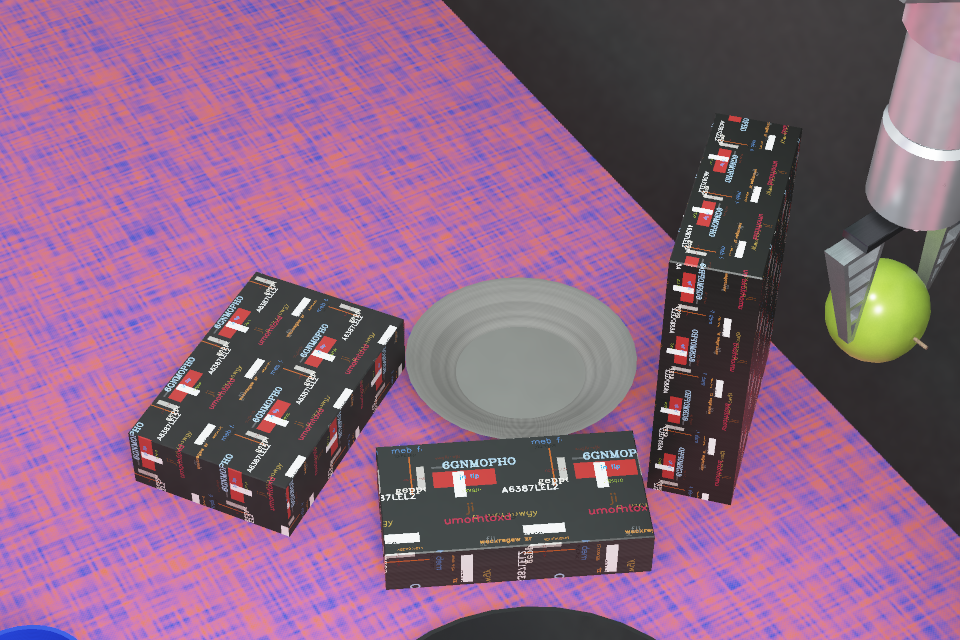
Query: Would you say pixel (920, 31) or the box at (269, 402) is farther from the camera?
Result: The box at (269, 402)
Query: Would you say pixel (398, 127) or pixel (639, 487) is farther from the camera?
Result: Pixel (398, 127)
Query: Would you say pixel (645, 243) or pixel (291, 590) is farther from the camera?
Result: Pixel (645, 243)
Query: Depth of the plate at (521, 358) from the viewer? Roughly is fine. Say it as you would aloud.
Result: One hundred fifty-one centimetres
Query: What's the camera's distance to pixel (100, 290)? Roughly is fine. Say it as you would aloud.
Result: One hundred fifty-six centimetres
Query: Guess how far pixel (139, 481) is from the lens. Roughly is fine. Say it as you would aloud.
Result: One hundred forty-two centimetres
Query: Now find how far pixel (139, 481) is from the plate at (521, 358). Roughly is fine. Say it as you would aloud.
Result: Twenty-nine centimetres
